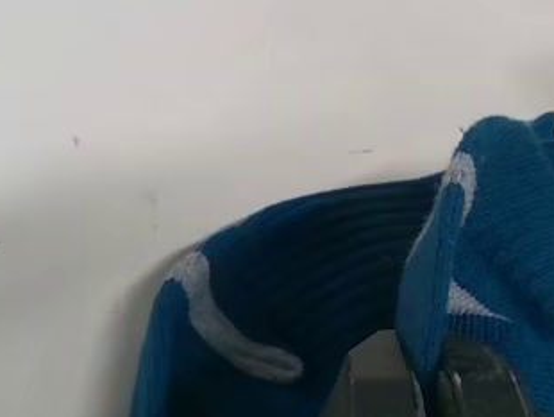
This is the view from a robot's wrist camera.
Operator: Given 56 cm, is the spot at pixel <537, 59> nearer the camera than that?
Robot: Yes
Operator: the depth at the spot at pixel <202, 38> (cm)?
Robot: Approximately 19.4 cm
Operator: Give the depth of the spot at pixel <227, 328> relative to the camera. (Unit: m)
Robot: Approximately 0.126 m
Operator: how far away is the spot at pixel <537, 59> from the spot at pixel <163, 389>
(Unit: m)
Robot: Approximately 0.238 m
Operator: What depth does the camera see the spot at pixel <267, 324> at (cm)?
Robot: Approximately 12.8 cm
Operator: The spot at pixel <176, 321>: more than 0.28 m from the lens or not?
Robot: No
